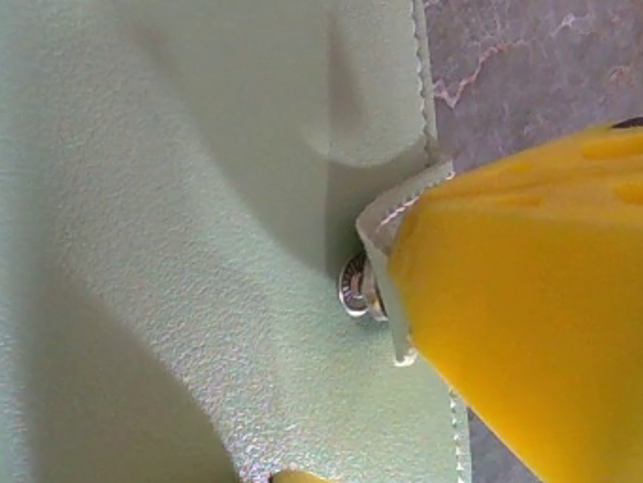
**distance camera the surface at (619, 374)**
0.072 m

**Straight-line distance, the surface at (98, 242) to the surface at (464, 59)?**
0.104 m

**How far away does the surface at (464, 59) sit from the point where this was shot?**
0.157 m

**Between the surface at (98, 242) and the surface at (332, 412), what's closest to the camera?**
the surface at (98, 242)

